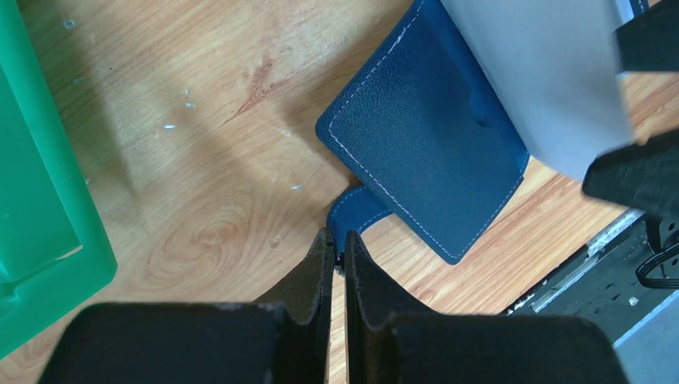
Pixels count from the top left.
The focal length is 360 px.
[request] Of the two, the spot at pixel (x=544, y=132) and the spot at pixel (x=641, y=139), which is closest to the camera?
(A) the spot at pixel (x=544, y=132) (B) the spot at pixel (x=641, y=139)
[reply] A
[request] Ranking the spot at pixel (x=267, y=206) and the spot at pixel (x=117, y=190) by distance from the camera, which comes out farther?
(A) the spot at pixel (x=117, y=190) (B) the spot at pixel (x=267, y=206)
[reply] B
[request] does the spot at pixel (x=145, y=168) sit further than 30 cm away from the lens
(A) Yes (B) No
[reply] B
[request] Taking 20 cm as the threshold, is the spot at pixel (x=339, y=251) beyond it from the camera?
(A) No (B) Yes
[reply] A
[request] Kindly provide the distance between the spot at pixel (x=641, y=139) and the spot at pixel (x=339, y=251).
(A) 31 cm (B) 21 cm
[reply] B
[request] How far into the scene is the spot at pixel (x=84, y=78), counting from the camera?
(A) 7 cm (B) 12 cm
[reply] B
[request] How far from the spot at pixel (x=145, y=168) is the spot at pixel (x=84, y=78)?
(A) 2 cm (B) 3 cm
[reply] B
